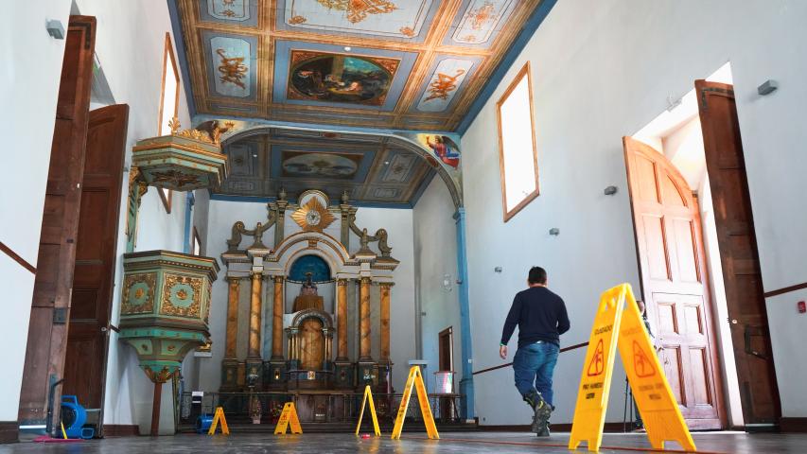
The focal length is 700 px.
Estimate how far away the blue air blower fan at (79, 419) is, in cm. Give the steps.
Opposite edges: (74, 395), (74, 438)
True size: about 32.8 cm
Apparent size = 438 - 395 = 43 px
Depth = focal length * true size / apparent size = 700 * 32.8 / 43 = 534.0 cm
